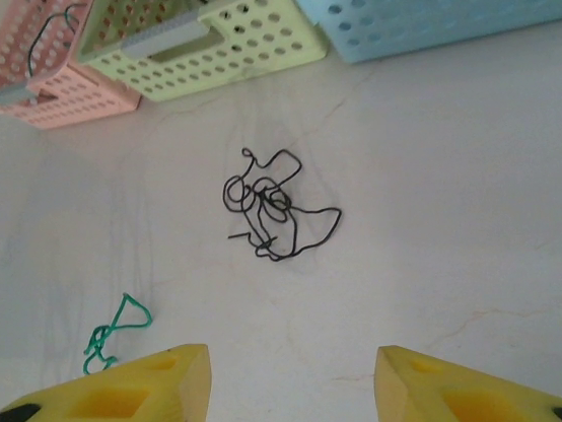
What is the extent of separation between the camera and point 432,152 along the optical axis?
0.235 metres

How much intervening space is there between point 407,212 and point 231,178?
14.1cm

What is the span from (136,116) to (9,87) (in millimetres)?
122

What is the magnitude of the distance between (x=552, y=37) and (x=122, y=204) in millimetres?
352

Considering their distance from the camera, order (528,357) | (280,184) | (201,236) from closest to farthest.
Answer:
(528,357) < (280,184) < (201,236)

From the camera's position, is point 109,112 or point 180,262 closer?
point 180,262

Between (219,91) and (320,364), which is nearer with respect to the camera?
(320,364)

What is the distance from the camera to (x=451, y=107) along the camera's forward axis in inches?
9.41

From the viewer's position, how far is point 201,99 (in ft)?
1.208

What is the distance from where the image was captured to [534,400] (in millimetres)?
65

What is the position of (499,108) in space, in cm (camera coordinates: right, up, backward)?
(12.4, 5.8, -22.3)

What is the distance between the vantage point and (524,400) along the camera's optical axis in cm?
6.5

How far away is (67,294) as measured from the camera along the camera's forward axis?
374 mm

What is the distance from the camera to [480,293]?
196 mm

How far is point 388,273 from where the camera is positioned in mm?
224

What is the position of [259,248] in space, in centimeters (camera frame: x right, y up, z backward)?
(-1.5, -2.5, -27.4)

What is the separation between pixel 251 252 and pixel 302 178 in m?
0.063

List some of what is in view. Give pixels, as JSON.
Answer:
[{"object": "black strand", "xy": [34, 47]}, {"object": "green cable", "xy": [118, 328]}]
